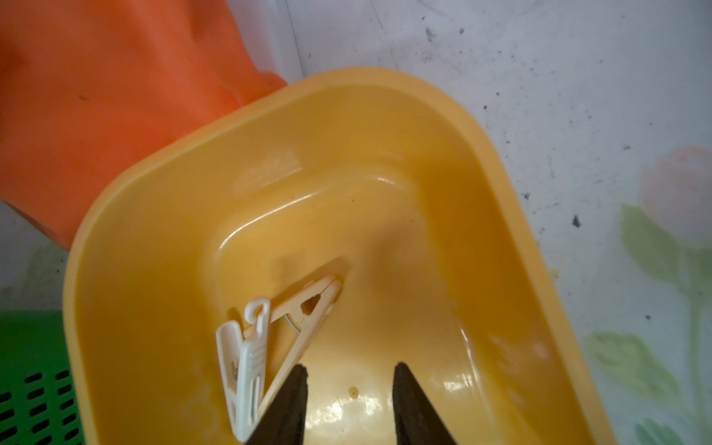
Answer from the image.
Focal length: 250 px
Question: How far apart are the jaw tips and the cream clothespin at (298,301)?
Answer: 4.6 cm

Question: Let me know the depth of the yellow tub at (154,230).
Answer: 11.3 cm

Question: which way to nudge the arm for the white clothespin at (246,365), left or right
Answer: Left

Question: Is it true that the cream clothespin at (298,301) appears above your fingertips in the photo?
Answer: Yes

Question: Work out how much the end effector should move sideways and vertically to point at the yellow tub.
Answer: Left: 9.0 cm, then up: 3.8 cm

